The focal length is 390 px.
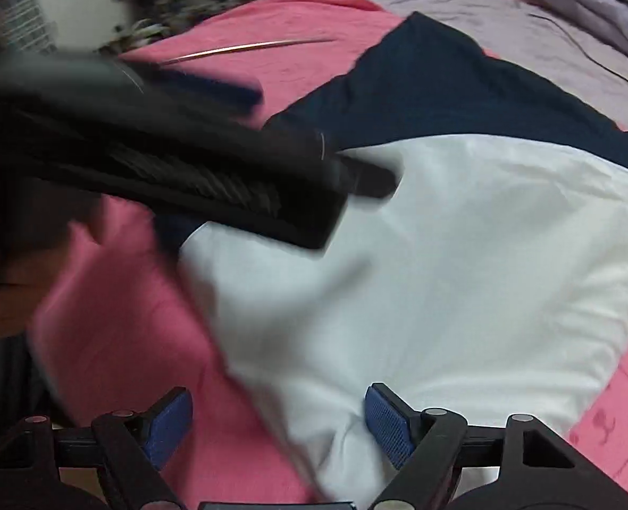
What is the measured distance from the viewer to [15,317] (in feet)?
0.40

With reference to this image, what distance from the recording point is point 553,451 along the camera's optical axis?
7.0 cm

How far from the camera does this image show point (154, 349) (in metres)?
0.18

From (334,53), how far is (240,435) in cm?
42.3

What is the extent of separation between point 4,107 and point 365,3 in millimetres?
622

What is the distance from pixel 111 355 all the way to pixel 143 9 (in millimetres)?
1441

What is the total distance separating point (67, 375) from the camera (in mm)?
179

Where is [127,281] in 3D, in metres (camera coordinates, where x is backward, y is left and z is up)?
(-0.214, 0.108, -0.014)

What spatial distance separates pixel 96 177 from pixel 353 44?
1.482 feet

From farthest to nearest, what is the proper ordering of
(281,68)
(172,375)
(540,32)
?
(540,32) → (281,68) → (172,375)

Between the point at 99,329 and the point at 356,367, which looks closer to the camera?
the point at 356,367

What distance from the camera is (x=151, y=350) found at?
185mm

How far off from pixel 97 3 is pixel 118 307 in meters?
1.55

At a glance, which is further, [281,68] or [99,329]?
[281,68]

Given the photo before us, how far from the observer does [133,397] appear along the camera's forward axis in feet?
0.56

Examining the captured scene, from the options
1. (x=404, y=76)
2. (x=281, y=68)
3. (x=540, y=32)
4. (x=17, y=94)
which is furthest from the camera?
(x=540, y=32)

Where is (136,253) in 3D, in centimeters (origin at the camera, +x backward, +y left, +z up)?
(-22.7, 10.8, 0.3)

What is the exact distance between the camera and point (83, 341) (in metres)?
0.19

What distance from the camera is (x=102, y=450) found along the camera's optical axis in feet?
0.22

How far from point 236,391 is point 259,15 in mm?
547

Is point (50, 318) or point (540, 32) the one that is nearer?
point (50, 318)

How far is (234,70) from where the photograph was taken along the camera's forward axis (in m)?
0.40

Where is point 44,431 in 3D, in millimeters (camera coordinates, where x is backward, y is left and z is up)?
(-68, 60, -38)
